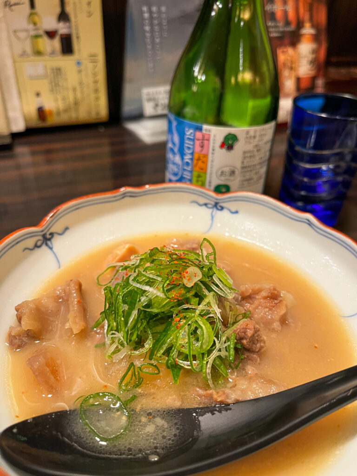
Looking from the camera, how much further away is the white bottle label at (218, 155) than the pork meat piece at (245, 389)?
8.0 centimetres

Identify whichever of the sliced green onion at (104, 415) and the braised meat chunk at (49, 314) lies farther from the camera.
the braised meat chunk

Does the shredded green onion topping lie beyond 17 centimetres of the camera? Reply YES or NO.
YES

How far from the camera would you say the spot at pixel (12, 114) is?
40.4 centimetres

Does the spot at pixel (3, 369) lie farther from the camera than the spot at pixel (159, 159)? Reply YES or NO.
NO

